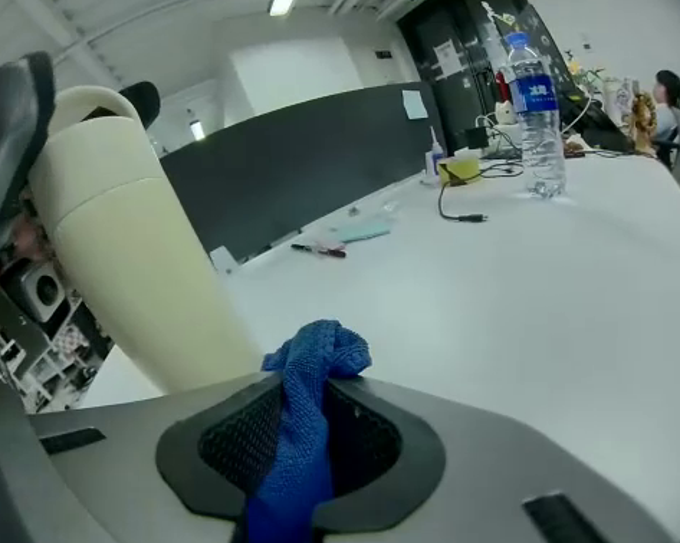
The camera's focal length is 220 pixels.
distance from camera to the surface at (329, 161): 16 inches
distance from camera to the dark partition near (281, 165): 15 inches
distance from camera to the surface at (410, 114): 18 inches
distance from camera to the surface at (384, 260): 10 inches
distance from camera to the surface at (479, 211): 11 inches
